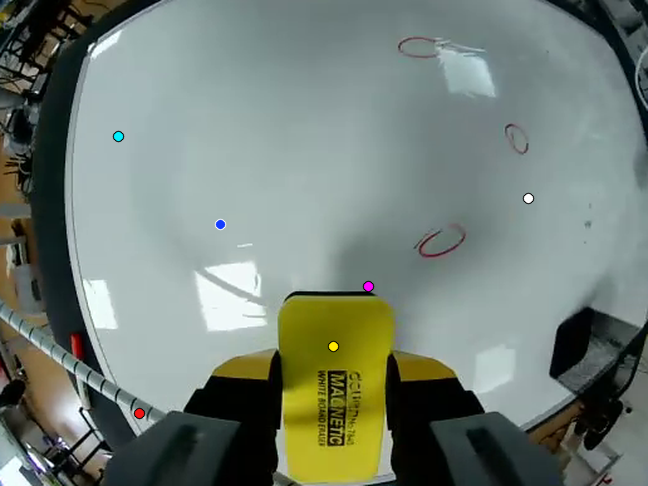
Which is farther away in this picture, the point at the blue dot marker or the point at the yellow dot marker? point at the blue dot marker
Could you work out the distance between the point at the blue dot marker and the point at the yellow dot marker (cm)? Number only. 13.1
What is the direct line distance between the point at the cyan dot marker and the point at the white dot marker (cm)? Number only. 37.9
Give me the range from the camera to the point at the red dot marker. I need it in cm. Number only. 19.8
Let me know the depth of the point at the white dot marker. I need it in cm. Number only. 17.9
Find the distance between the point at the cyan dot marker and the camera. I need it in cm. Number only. 17.9
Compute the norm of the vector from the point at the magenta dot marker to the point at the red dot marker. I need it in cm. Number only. 29.5
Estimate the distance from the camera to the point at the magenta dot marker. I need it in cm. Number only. 18.7
